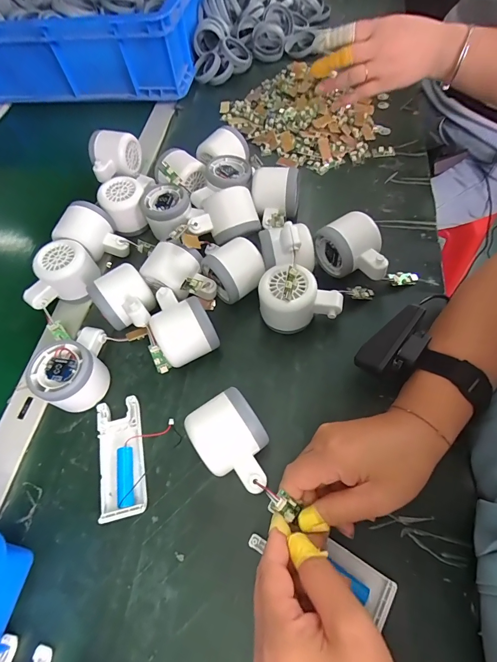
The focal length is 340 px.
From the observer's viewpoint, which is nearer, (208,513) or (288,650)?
(288,650)

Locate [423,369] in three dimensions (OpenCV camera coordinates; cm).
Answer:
(14.6, 3.2, 28.2)

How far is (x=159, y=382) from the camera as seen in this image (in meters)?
0.36

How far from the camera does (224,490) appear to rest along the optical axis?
30.5cm

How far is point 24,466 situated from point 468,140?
33.75 inches

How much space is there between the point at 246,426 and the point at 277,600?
0.11 metres

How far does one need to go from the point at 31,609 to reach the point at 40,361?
7.92 inches

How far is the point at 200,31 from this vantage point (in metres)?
0.61

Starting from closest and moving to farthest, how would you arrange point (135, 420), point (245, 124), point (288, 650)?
point (288, 650)
point (135, 420)
point (245, 124)

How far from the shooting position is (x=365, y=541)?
26.9 centimetres

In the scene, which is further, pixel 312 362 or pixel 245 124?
pixel 245 124

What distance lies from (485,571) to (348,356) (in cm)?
19.0

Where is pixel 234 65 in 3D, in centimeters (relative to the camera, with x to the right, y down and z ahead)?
(-2.5, -47.3, 60.2)

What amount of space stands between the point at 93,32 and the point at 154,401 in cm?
57.4

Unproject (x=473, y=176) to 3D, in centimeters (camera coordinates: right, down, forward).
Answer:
(43.3, -29.8, 65.1)

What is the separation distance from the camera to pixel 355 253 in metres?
0.36

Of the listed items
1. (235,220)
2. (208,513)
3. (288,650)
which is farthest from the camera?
(235,220)

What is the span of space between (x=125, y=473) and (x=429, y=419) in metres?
0.26

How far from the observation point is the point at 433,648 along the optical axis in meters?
0.24

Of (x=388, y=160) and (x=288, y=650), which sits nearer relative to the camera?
(x=288, y=650)

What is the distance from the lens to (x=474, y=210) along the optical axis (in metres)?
0.69

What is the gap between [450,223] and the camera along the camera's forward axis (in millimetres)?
731

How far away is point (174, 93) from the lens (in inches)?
22.70
